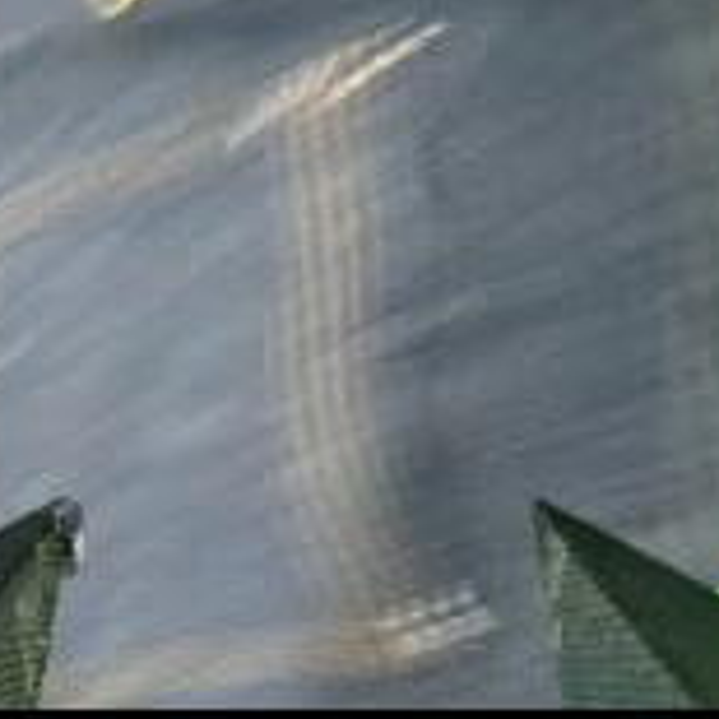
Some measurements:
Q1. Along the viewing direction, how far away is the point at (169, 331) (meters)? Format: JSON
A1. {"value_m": 0.30}

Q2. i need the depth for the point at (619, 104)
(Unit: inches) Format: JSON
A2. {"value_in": 10}

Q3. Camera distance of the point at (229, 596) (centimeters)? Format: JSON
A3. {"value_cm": 30}

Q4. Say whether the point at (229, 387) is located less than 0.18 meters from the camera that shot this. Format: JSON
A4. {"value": false}

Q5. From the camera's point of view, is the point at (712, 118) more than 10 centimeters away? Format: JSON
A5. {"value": true}

